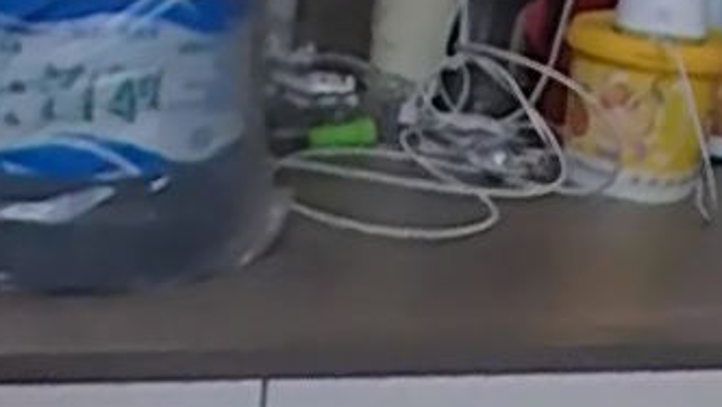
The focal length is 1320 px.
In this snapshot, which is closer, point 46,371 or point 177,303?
point 46,371

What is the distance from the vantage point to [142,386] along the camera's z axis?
2.277 feet

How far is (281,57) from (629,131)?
33.0 centimetres

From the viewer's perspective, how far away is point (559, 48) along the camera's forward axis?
1161mm

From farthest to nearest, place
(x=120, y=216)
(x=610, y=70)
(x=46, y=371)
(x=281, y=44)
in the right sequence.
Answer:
(x=281, y=44) > (x=610, y=70) > (x=120, y=216) > (x=46, y=371)

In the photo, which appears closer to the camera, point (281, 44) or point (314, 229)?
point (314, 229)

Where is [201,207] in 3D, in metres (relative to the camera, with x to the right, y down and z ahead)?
(-0.094, 0.003, 0.791)

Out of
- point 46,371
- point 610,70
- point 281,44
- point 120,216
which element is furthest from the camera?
point 281,44

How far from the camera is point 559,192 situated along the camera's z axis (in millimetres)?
1016

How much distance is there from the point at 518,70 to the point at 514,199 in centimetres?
22.8

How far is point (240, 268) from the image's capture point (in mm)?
813

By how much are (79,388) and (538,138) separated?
23.05 inches

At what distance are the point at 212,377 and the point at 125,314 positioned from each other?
62 mm

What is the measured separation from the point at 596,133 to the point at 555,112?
115 mm

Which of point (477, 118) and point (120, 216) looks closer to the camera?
point (120, 216)

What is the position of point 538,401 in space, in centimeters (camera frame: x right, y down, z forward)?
(10.3, 11.5, 76.6)

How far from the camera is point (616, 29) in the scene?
1.04 meters

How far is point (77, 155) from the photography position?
27.55 inches

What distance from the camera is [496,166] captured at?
1.07 metres

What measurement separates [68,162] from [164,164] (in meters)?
0.07

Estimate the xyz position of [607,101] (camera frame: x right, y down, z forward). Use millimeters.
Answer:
(195, -81, 1035)

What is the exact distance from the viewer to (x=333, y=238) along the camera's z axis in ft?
2.85

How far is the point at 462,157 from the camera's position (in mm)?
1075
